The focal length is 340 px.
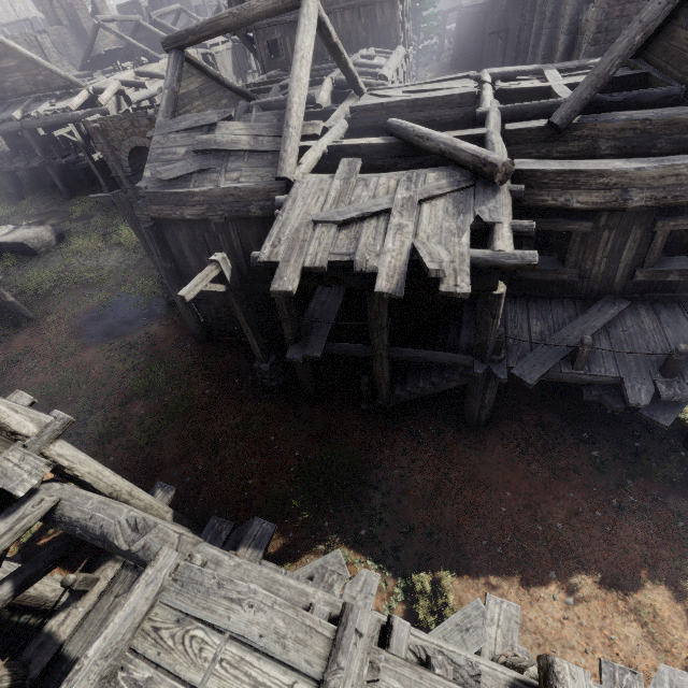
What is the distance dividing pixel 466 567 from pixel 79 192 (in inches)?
1301

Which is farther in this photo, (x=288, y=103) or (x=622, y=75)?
(x=622, y=75)

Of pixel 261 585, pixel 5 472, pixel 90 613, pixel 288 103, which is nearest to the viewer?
pixel 261 585

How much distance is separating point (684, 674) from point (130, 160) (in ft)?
95.0

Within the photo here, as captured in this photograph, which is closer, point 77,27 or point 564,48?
point 564,48

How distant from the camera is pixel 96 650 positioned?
326 cm

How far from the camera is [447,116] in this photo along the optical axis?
11844 millimetres

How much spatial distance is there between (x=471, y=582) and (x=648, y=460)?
4948 mm

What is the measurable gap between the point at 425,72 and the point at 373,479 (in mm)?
45672

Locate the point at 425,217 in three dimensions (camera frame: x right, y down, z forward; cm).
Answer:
(155, -242, 658)

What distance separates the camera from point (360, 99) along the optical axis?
43.8 ft

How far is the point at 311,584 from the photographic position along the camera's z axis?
19.3 ft

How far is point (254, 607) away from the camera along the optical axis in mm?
3543

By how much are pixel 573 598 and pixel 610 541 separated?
1409 millimetres

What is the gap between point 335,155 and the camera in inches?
388

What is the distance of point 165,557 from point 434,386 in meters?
6.48

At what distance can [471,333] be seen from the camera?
855 centimetres

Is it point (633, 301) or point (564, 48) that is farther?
point (564, 48)

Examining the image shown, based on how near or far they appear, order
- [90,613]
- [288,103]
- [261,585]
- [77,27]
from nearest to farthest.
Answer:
[261,585] → [90,613] → [288,103] → [77,27]

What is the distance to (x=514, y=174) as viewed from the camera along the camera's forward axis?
6.96m

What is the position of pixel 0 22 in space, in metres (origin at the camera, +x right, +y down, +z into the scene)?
(-74.57, -69.90, 74.69)

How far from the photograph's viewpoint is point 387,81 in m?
14.0

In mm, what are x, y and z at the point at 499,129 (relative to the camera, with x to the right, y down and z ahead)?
(3951, -5455, 8750)
